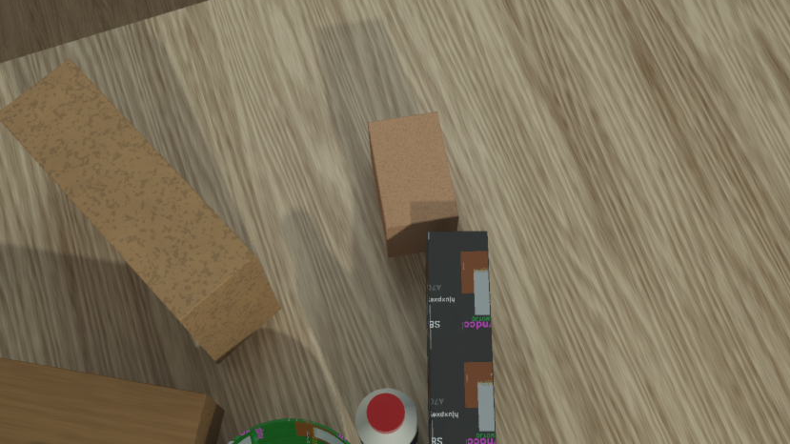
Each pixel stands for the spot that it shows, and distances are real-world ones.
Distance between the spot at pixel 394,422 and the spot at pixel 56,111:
38 centimetres
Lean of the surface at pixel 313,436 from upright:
28°
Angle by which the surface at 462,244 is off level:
0°
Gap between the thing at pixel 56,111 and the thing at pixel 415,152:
11 centimetres
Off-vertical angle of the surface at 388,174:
90°
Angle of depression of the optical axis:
70°
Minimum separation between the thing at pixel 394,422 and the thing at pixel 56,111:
13 centimetres
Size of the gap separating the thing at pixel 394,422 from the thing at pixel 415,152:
14 centimetres
